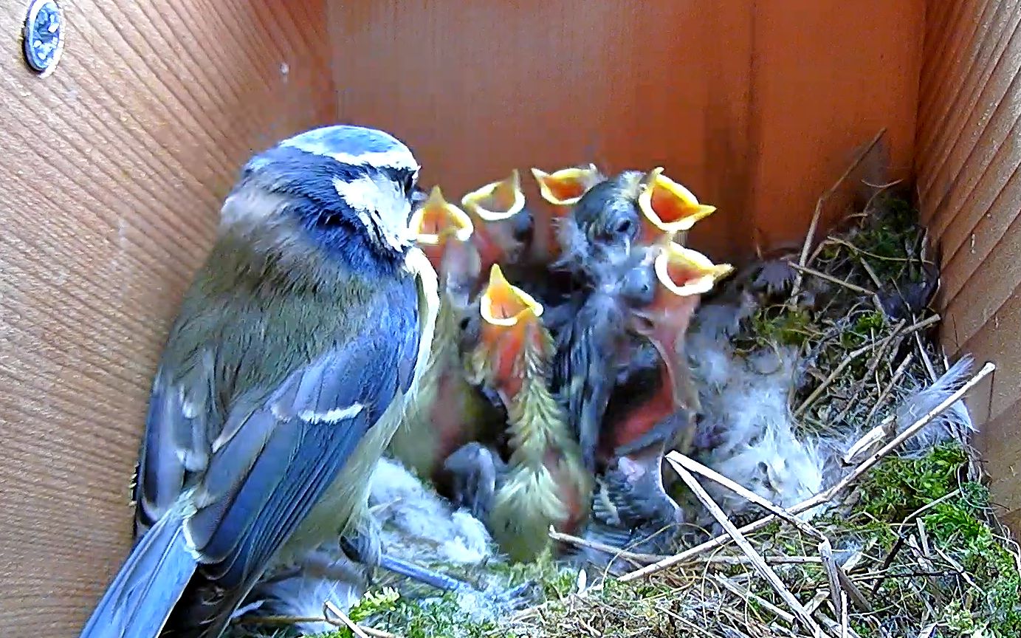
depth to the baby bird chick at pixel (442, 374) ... 29.3 cm
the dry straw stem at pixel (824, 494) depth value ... 24.5 cm
